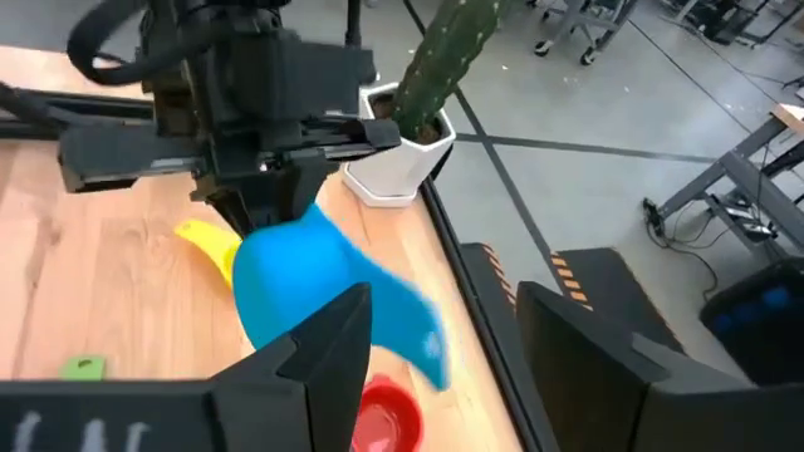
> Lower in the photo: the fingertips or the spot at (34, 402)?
the spot at (34, 402)
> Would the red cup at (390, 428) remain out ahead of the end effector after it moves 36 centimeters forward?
no
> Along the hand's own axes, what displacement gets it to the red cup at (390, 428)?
left: 1.0 inches, then down: 11.7 inches, then forward: 9.3 inches
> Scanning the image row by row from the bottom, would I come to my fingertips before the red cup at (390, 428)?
no
